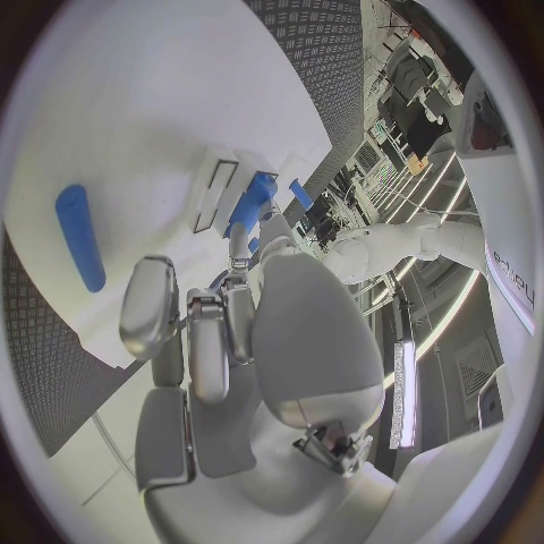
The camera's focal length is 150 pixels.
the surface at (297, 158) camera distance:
0.18 meters
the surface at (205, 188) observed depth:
0.09 meters
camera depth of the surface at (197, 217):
0.10 meters
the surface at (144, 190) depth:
0.06 meters
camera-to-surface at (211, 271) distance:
0.25 meters
